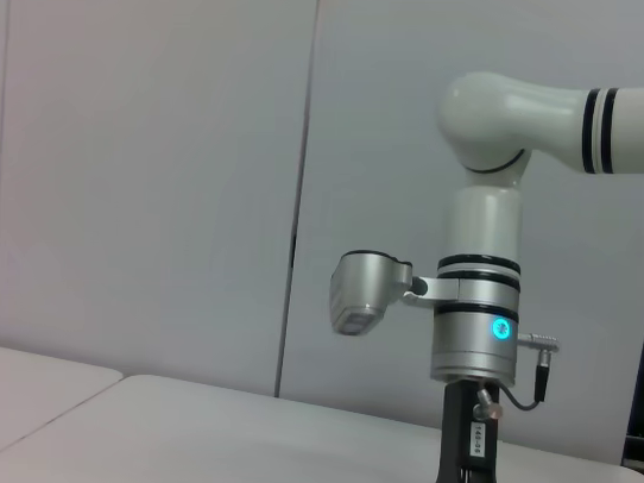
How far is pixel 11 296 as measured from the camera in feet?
2.961

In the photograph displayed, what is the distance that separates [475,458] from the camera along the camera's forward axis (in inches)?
18.19

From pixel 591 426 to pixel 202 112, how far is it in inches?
21.56

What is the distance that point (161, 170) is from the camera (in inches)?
33.24

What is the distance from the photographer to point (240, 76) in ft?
2.661

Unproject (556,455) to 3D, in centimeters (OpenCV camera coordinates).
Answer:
(24.7, 22.6, 77.4)

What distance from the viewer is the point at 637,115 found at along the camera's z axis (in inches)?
18.00

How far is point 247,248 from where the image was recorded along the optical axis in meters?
0.833

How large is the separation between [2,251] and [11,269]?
2.4cm

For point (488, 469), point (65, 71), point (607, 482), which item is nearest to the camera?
point (488, 469)

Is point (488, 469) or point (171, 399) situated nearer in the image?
point (488, 469)

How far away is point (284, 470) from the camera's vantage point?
654 millimetres

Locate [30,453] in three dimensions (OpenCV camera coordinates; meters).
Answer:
(-0.255, 0.185, 0.629)

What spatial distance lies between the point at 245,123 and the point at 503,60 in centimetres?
28.4

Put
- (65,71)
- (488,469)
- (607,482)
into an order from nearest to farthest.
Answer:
(488,469) → (607,482) → (65,71)

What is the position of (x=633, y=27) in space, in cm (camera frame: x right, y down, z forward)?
(30.6, -21.0, 72.9)

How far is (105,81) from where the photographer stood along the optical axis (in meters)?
0.846

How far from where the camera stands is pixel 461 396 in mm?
475

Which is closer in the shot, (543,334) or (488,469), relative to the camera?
(488,469)

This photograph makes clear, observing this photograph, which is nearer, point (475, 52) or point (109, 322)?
point (475, 52)

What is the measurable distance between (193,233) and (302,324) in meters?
0.166

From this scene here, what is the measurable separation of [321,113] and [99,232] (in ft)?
1.004

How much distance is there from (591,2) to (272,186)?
0.375 m
